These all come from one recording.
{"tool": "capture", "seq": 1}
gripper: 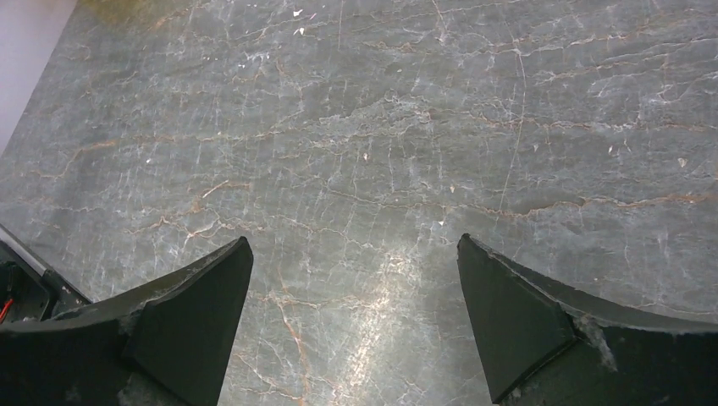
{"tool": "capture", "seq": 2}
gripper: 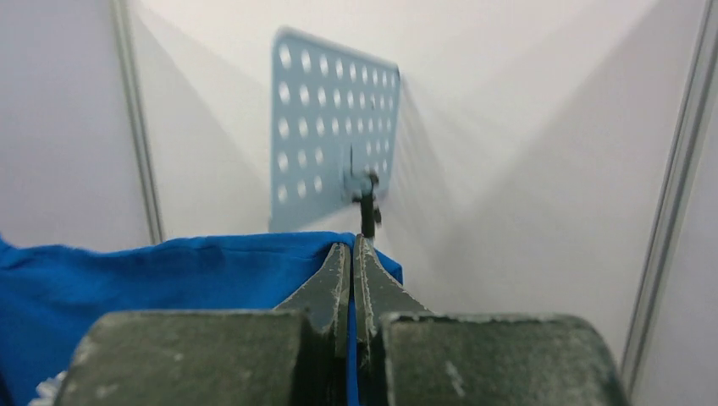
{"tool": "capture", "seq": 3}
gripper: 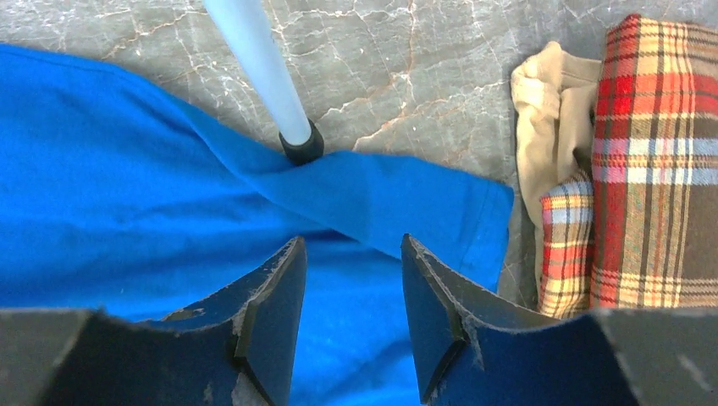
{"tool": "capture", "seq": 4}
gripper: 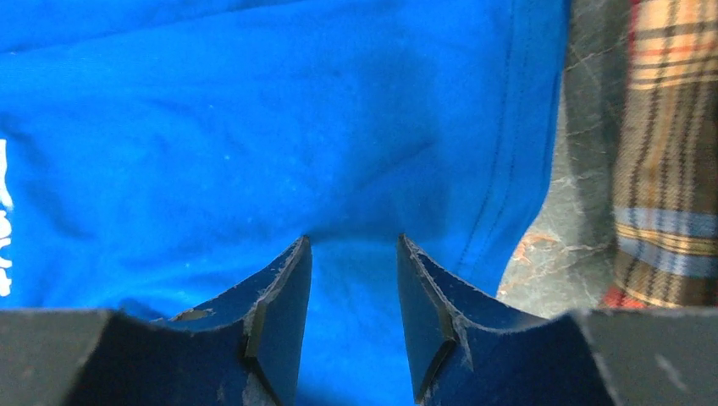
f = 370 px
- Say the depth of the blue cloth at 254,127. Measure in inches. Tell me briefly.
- I'd estimate 6.1 in.
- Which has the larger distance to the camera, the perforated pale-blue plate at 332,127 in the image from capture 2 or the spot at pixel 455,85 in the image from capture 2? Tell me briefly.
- The spot at pixel 455,85 in the image from capture 2 is further away.
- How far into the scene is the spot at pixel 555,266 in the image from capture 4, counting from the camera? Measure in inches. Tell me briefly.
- It's about 6.3 in away.
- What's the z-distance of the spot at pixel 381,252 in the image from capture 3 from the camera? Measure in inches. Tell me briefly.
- Somewhere near 8.1 in.
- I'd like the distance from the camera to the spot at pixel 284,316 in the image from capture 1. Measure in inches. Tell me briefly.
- It's 10.9 in away.
